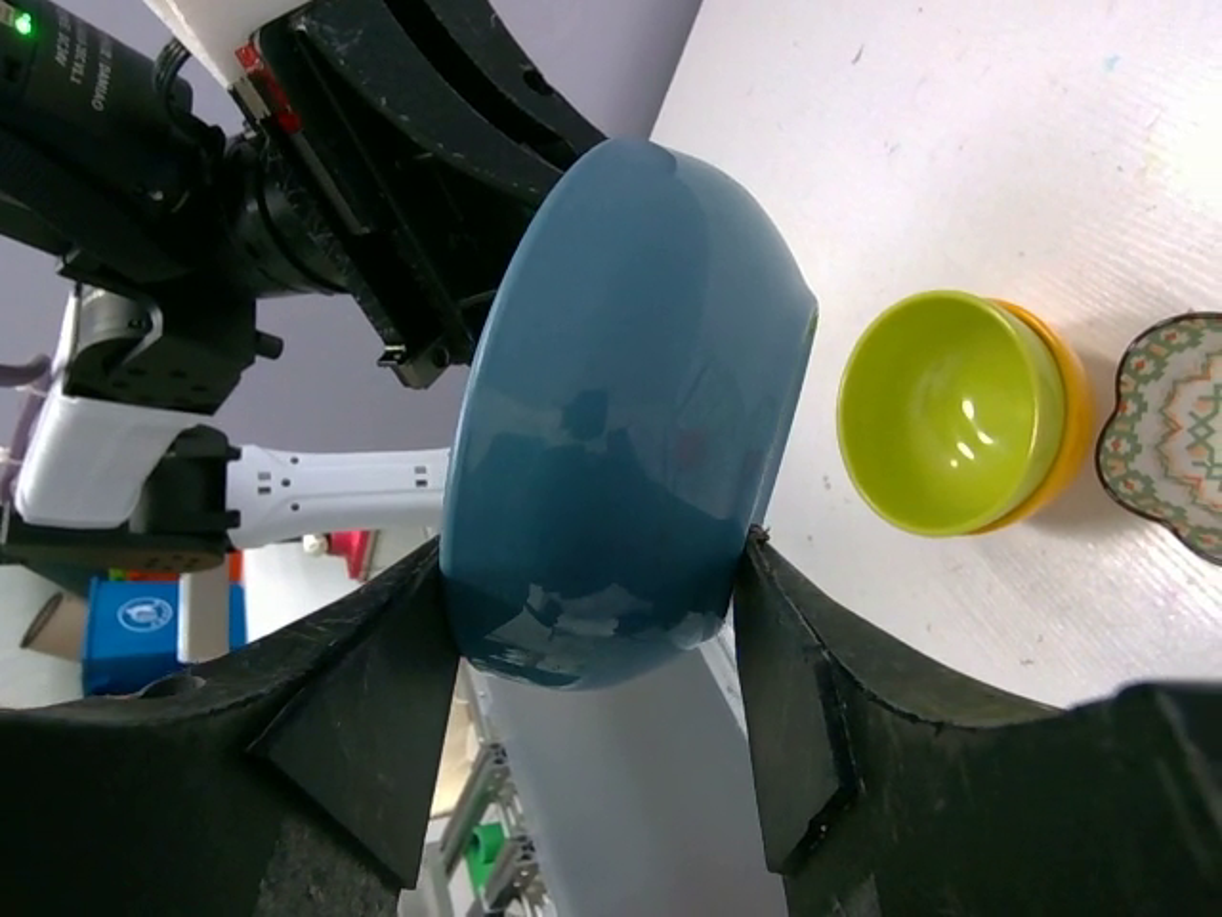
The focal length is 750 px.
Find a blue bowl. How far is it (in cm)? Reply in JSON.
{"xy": [638, 371], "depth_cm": 11.3}
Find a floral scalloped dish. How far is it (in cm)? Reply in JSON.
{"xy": [1159, 440], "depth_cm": 31.4}
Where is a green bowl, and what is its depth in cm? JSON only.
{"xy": [951, 392], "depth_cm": 37.5}
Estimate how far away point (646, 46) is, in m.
0.699
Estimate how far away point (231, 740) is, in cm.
6.3
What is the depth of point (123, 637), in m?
2.431
